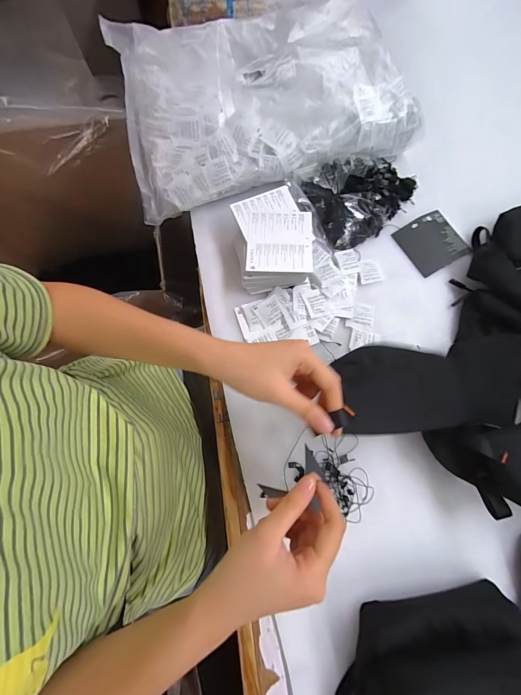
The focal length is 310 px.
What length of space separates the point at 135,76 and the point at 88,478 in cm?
62.8

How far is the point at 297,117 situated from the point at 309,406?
44.7 cm

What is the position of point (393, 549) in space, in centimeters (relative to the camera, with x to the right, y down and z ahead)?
(16.2, 24.5, 37.2)

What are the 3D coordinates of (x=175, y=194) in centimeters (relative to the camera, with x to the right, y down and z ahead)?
(-13.1, -23.6, 47.1)

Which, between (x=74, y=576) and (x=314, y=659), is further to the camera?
(x=314, y=659)

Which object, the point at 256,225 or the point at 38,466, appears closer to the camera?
the point at 38,466

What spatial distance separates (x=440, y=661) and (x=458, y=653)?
2.3cm

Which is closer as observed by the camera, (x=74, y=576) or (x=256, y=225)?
(x=74, y=576)

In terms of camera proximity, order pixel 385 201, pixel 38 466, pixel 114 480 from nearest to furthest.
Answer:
pixel 38 466
pixel 114 480
pixel 385 201

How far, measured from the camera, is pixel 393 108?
47.9 cm

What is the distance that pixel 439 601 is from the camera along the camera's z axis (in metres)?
0.332

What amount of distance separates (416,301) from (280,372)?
1.018 feet

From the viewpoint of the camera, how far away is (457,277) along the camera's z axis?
478mm

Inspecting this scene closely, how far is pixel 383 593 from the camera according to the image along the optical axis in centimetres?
35.1

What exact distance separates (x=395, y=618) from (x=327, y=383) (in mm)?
277

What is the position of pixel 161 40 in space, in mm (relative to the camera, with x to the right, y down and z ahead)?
(-168, -521, 519)

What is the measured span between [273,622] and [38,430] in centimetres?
34.0

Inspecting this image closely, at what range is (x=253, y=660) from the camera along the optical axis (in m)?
0.343

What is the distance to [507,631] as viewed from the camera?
0.312 m

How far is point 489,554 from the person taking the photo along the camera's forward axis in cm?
37.0

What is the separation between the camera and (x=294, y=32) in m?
0.521

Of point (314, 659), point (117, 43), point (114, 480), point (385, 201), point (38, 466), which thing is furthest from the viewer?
point (117, 43)

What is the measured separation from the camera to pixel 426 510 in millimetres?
384
